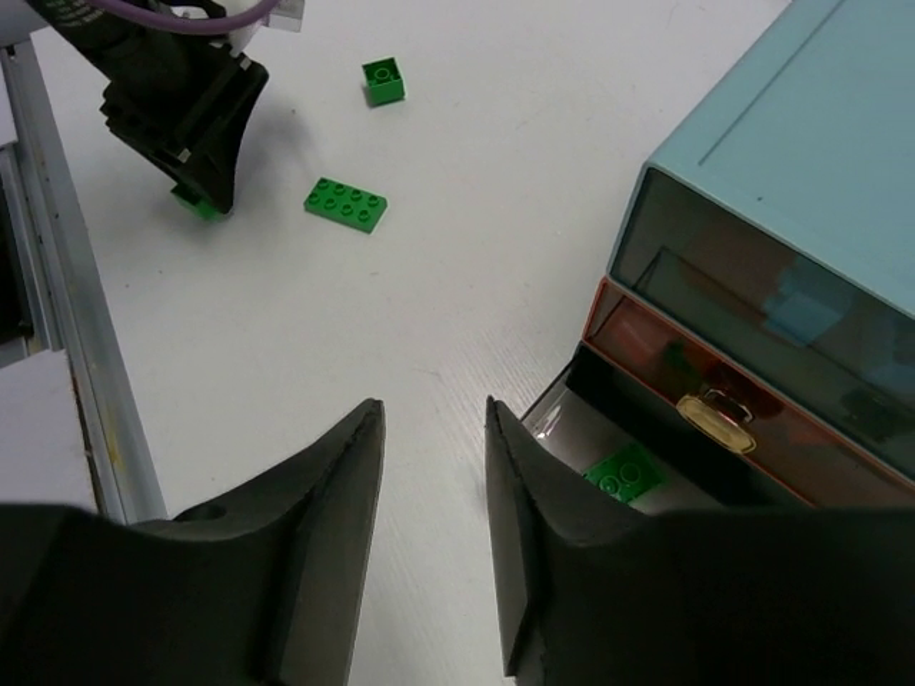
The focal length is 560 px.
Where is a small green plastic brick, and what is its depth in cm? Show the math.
Location: (335, 200)
Edge pixels: (311, 192), (379, 216)
Size in pixels = sqrt((379 - 311)^2 + (216 - 192)^2) = 72 px
Physical size: about 6.3 cm
Distance = focal length * physical size / size in pixels = 560 * 6.3 / 72 = 49.0 cm
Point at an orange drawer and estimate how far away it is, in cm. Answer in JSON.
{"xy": [831, 472], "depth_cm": 24.9}
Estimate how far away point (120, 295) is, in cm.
45.2
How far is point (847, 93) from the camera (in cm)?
19.5
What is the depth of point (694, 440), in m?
0.379
